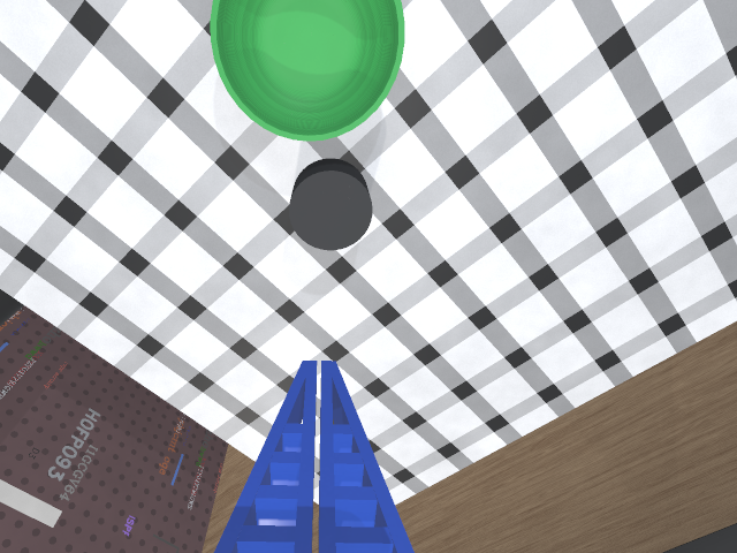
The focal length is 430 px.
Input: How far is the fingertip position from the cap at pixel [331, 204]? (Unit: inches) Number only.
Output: 6
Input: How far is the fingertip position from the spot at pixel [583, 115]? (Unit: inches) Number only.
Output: 9
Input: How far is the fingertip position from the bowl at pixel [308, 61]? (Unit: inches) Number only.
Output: 7
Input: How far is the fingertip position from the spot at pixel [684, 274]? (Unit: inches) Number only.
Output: 13
